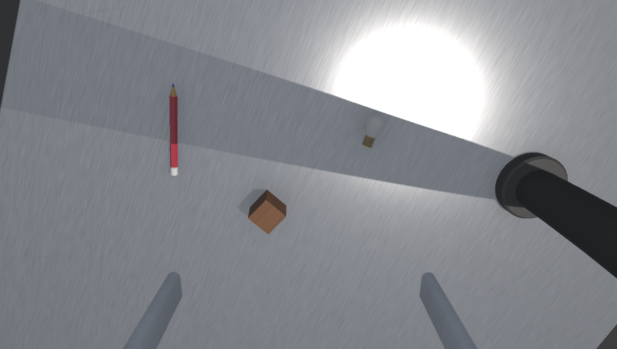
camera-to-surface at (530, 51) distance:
0.465 metres.
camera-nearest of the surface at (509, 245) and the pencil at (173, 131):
The pencil at (173, 131).
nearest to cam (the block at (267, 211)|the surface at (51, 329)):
The block at (267, 211).
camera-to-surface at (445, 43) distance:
0.455 metres.
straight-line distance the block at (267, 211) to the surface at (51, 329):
0.378 metres.
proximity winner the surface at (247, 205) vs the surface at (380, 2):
The surface at (380, 2).
